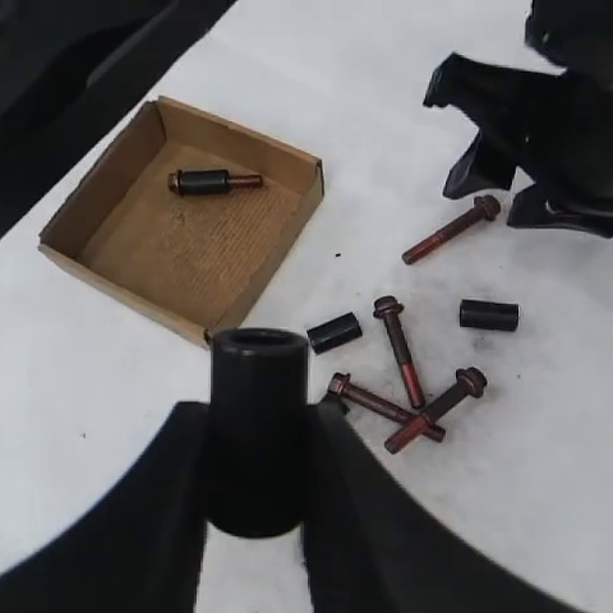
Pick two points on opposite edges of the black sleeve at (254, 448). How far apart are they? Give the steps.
Real size ≈ 3.6 cm
Edges: (251, 538), (258, 329)
Size in pixels = sqrt((258 - 251)^2 + (538 - 329)^2) = 209 px
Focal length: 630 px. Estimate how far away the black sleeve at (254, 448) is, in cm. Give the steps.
Depth = focal length * real size / size in pixels = 630 * 3.6 / 209 = 10.9 cm
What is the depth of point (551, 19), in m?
0.22
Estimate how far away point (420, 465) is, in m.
0.37
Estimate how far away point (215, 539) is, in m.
0.38
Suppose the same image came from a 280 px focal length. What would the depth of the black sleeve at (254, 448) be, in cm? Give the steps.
Depth = focal length * real size / size in pixels = 280 * 3.6 / 209 = 4.8 cm
